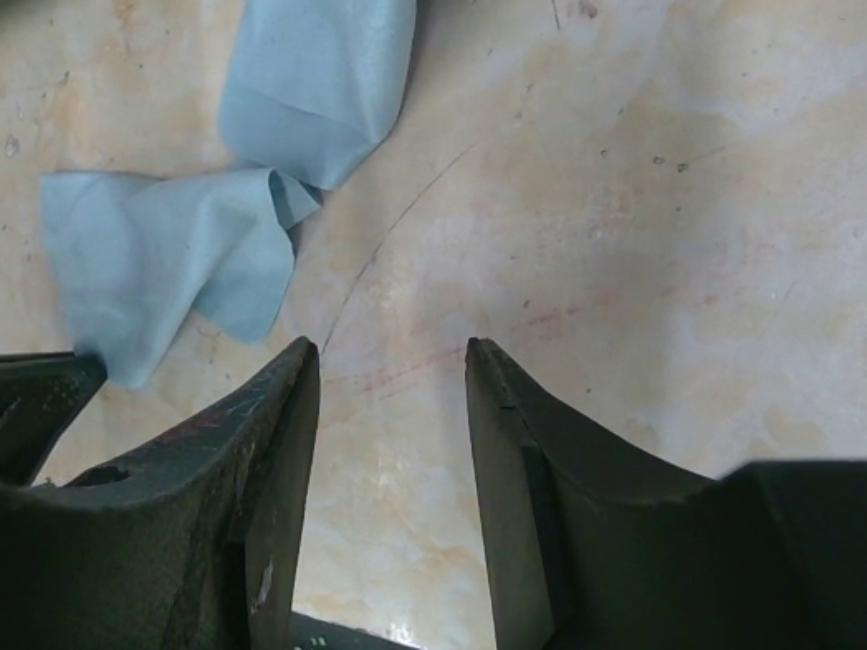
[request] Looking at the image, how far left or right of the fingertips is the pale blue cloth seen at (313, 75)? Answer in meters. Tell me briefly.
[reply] Probably 0.025 metres left.
